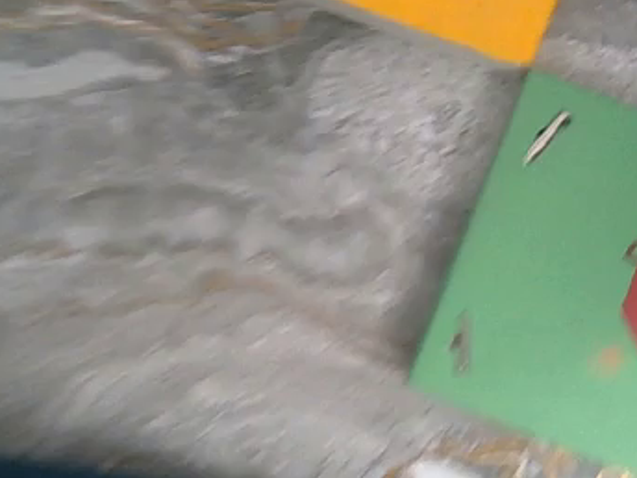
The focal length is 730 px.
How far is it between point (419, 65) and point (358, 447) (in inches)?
4.50

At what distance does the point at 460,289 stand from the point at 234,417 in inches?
3.22

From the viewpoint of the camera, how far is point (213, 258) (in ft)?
0.73

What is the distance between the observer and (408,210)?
0.700ft

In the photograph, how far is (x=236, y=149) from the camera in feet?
0.73

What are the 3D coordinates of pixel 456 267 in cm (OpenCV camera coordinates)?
(3.7, 0.8, 19.3)

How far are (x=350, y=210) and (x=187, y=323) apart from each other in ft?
0.20

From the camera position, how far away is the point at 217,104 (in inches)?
8.82

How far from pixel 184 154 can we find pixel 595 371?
0.14m

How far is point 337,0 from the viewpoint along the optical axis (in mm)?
204

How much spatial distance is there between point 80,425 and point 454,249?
0.13 metres

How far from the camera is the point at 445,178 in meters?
0.21

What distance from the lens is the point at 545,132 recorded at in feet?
0.62

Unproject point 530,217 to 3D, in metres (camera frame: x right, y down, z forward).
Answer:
(0.056, -0.006, 0.191)

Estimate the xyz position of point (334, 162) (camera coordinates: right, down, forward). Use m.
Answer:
(0.005, -0.022, 0.218)

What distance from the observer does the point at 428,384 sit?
195 millimetres

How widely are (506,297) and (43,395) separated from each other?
5.86 inches

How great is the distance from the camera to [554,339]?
7.48 inches
